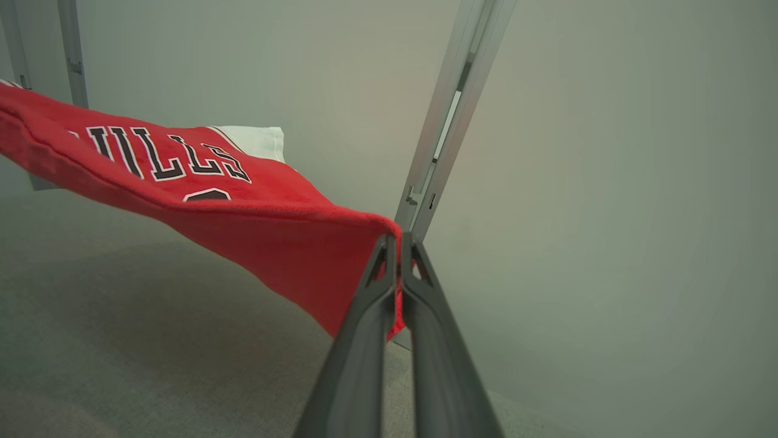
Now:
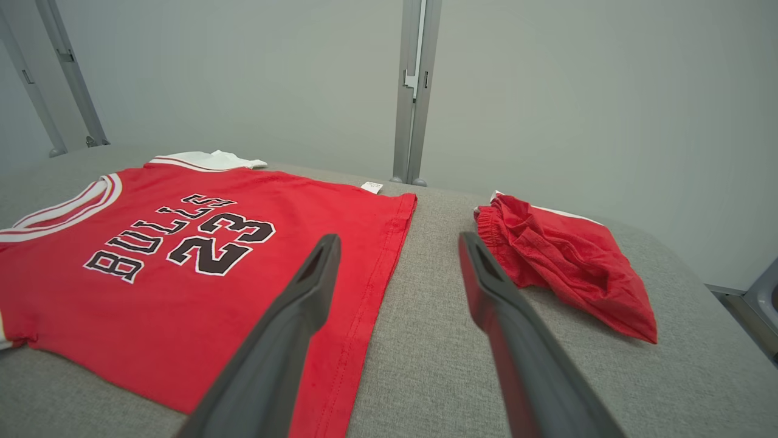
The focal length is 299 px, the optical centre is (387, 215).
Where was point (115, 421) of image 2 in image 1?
out of view
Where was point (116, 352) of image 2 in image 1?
out of view
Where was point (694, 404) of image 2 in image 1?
out of view
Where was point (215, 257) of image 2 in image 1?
out of view
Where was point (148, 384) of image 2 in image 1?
out of view
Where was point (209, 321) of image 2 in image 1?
out of view
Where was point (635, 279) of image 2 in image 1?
out of view
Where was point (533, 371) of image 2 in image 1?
on the gripper
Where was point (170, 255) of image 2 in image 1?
out of view
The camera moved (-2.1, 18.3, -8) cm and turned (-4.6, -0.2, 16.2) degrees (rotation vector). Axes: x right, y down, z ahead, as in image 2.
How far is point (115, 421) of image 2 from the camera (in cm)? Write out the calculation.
Same point in image 1: out of view, so can't triangulate
Depth by eye ≈ 17.1 cm
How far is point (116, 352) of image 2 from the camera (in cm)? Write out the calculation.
Same point in image 1: out of view, so can't triangulate
Depth by eye ≈ 19.7 cm
